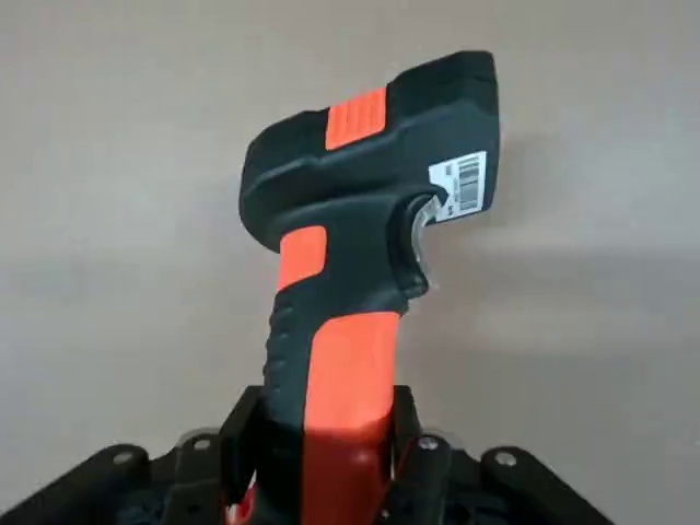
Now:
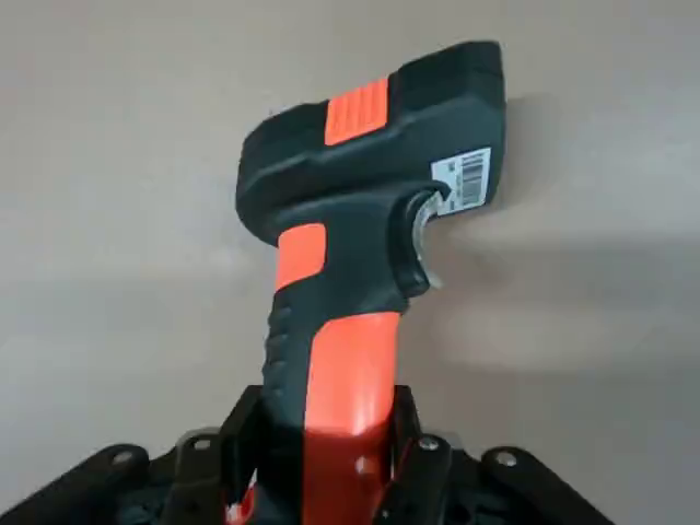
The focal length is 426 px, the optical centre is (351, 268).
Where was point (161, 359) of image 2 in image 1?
[92, 356]
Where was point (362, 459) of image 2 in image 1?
moved
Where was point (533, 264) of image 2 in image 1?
hidden
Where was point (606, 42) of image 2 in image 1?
hidden
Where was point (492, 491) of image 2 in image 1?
on the gripper
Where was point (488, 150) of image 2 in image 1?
moved
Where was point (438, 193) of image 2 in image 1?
moved
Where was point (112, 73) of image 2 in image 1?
[59, 116]
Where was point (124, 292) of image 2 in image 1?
[62, 299]
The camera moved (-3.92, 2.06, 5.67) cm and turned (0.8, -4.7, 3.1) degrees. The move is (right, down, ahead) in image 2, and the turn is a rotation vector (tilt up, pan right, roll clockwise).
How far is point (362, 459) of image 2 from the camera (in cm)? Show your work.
Same point in image 1: it moved, so can't triangulate
Depth ≈ 11.0 cm
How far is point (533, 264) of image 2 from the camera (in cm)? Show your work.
Same point in image 1: hidden, so can't triangulate
Depth ≈ 19.3 cm
